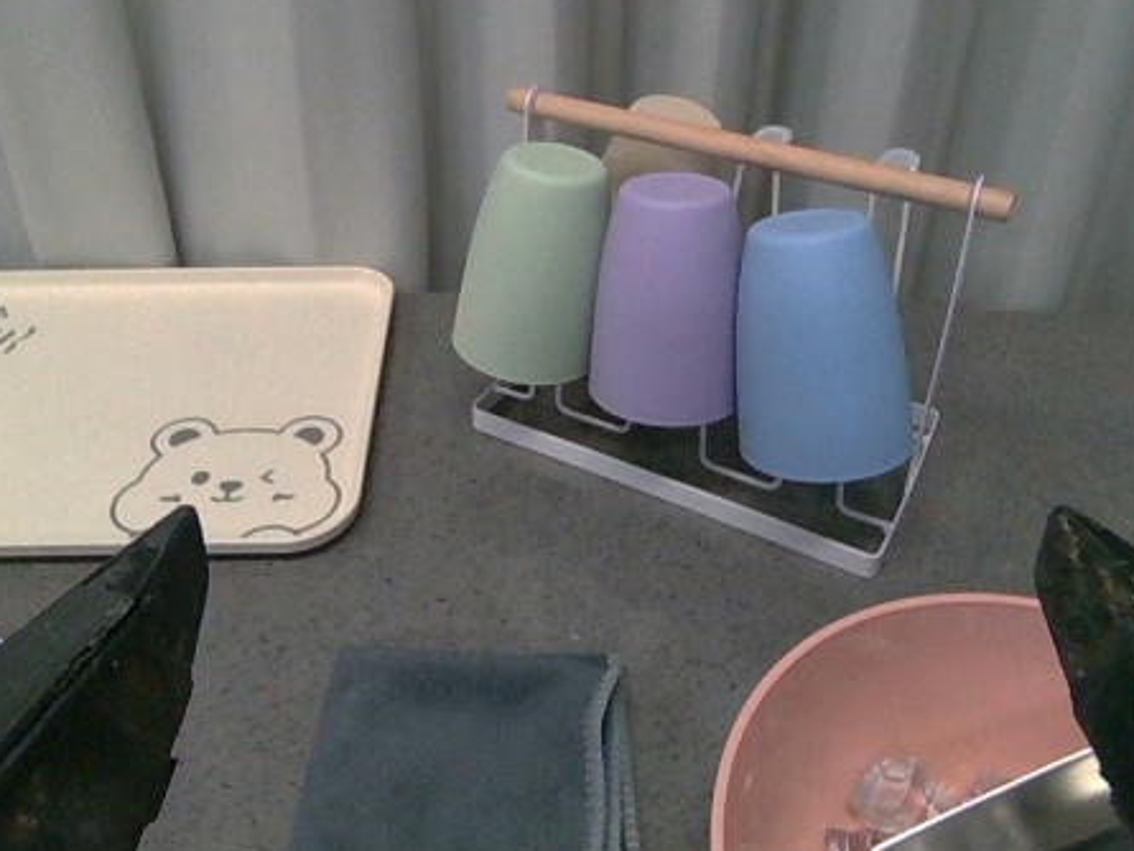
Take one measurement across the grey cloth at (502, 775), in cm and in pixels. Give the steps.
Physical span ~ 12.2 cm
Endpoints: (304, 775), (633, 775)
Span in pixels = 633 - 304 = 329 px
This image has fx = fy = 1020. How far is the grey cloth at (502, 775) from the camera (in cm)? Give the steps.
Depth = focal length * physical span / span in pixels = 1020 * 12.2 / 329 = 37.8 cm
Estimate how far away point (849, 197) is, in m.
0.498
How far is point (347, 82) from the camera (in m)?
0.642
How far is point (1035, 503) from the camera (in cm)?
52.0
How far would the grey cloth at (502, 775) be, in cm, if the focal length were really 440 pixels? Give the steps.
Depth = focal length * physical span / span in pixels = 440 * 12.2 / 329 = 16.3 cm
